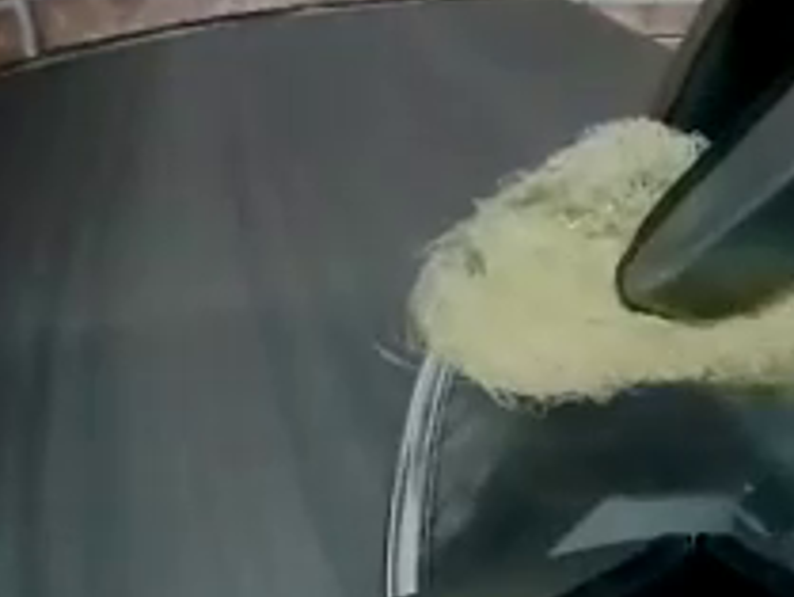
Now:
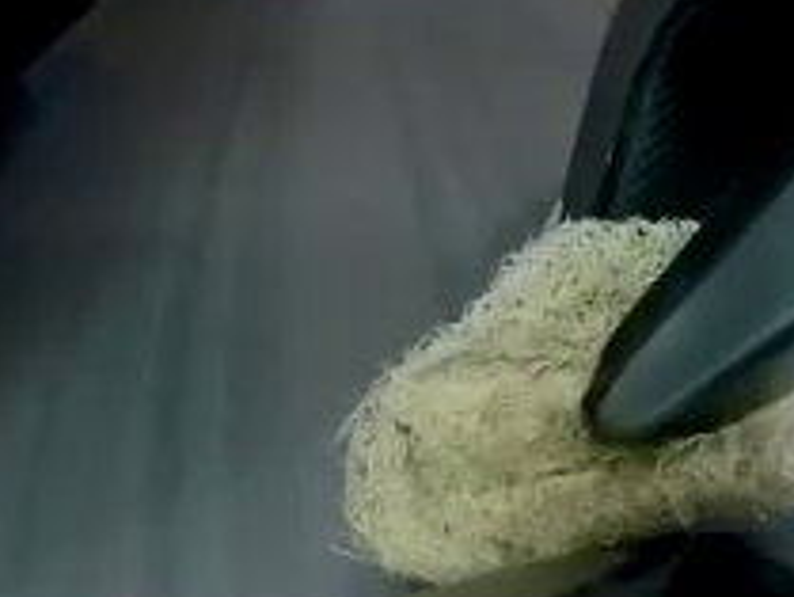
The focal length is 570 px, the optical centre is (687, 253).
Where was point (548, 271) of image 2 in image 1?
moved
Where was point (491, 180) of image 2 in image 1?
[355, 314]
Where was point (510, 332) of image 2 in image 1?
moved
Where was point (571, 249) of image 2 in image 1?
moved
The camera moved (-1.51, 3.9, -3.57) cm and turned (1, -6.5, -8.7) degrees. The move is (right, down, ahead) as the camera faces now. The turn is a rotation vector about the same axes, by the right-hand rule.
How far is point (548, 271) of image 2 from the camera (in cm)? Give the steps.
In image 1: it moved, so can't triangulate
Depth ≈ 11.4 cm
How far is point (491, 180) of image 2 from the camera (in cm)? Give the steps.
In image 1: (355, 314)
Lens distortion: too large to triangulate
Depth ≈ 23.0 cm
